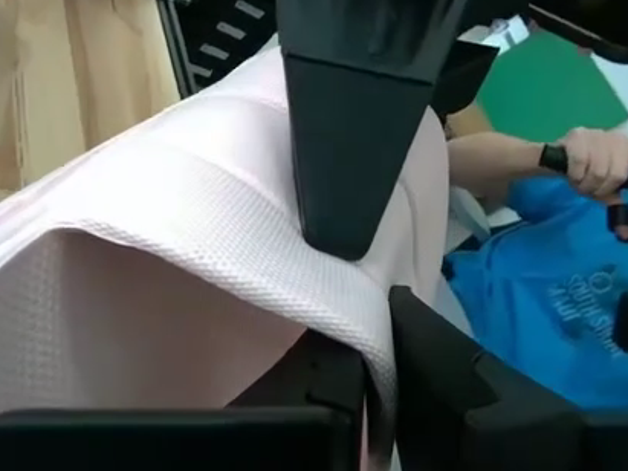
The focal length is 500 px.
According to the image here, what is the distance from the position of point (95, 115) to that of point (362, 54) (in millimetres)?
345

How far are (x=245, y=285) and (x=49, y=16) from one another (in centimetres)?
42.6

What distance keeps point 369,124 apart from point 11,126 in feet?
1.058

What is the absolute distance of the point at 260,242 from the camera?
85 mm

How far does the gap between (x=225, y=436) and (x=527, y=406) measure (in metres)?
0.040

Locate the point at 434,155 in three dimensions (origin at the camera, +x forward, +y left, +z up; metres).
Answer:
(0.131, -0.032, 0.021)

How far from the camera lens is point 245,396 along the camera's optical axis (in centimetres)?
6.3

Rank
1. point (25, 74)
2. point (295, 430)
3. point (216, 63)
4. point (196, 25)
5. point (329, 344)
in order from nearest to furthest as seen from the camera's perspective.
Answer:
point (295, 430), point (329, 344), point (25, 74), point (196, 25), point (216, 63)

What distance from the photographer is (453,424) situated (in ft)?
0.193

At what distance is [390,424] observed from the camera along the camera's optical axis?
0.278 ft

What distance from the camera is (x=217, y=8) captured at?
675mm

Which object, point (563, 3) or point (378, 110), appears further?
point (563, 3)

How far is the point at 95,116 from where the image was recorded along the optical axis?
1.264ft

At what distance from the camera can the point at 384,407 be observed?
0.272 ft

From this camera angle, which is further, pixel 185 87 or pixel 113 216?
pixel 185 87

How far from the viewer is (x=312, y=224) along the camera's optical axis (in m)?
0.092

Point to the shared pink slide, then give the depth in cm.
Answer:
(150, 237), 7.6 cm

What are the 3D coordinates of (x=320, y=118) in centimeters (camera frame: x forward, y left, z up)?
(9.5, -0.1, 2.2)
